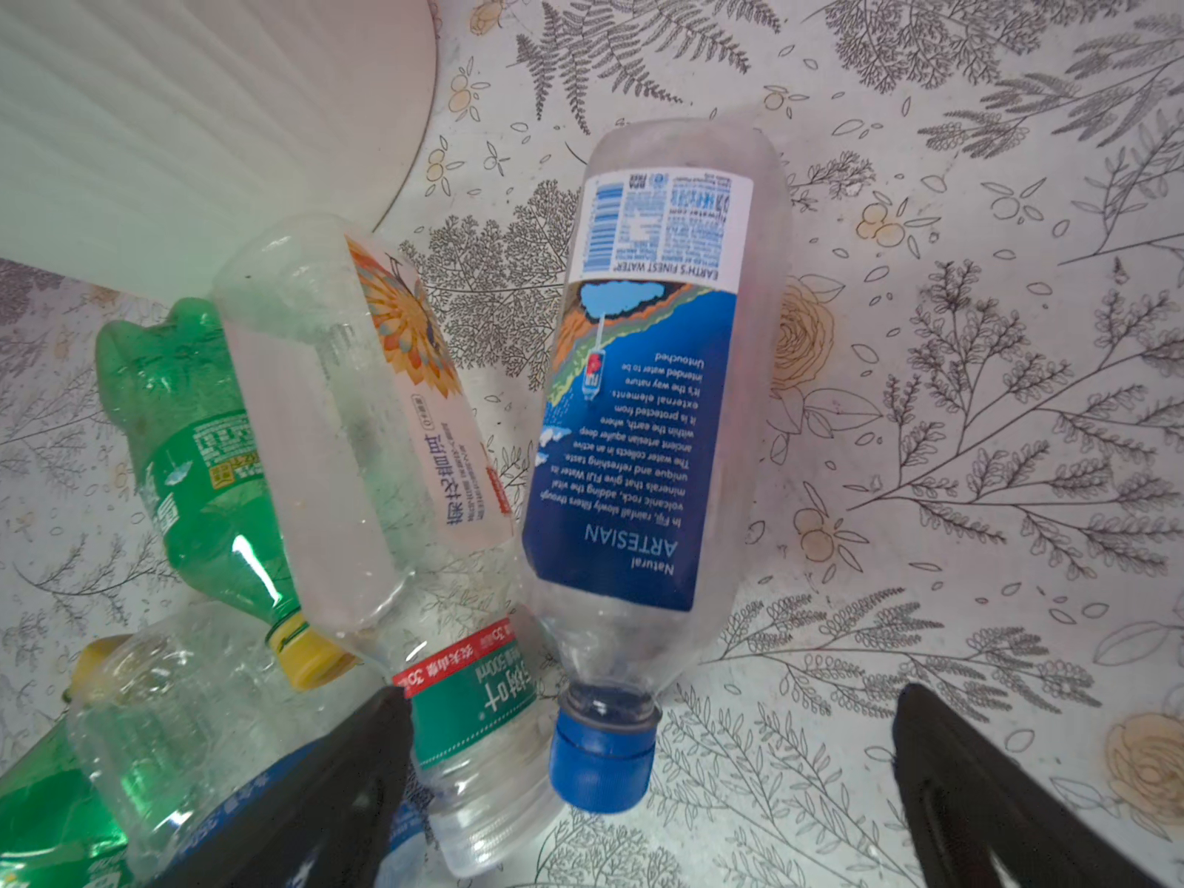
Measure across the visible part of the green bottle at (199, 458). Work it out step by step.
Real size ≈ 13.8 cm
Opposite edges: (147, 327), (279, 661)
Size in the image = √((279 − 147)² + (661 − 327)²) = 359 px
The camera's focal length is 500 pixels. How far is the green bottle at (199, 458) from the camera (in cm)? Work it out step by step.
Distance from the camera = focal length × real size / size in the image = 500 × 13.8 / 359 = 19.2 cm
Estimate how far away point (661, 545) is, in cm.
12.0
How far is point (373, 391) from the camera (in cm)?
16.0
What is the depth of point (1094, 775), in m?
0.14
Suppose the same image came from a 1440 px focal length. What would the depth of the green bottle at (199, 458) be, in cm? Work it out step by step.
Distance from the camera = focal length × real size / size in the image = 1440 × 13.8 / 359 = 55.4 cm
